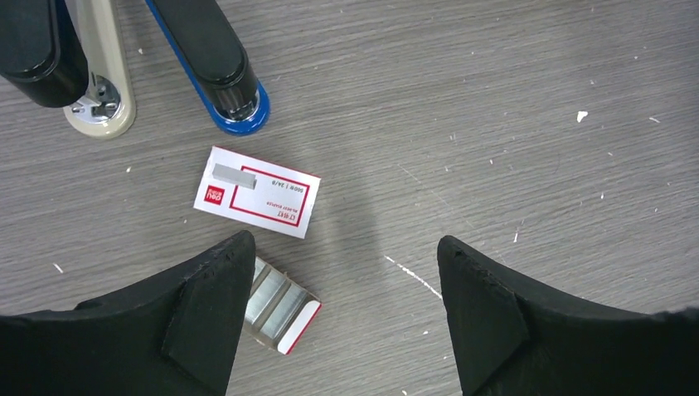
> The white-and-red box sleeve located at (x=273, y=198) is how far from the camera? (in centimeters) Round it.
Its depth is about 22 centimeters.
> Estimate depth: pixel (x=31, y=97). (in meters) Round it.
Approximately 0.16 meters.
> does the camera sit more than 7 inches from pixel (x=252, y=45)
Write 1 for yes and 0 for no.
1
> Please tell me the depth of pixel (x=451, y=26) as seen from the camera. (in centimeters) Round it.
About 25 centimeters from the camera.
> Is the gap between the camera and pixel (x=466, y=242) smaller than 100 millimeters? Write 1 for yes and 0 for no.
0
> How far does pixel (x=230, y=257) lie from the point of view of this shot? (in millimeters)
Pixel (x=230, y=257) sits about 119 millimeters away.
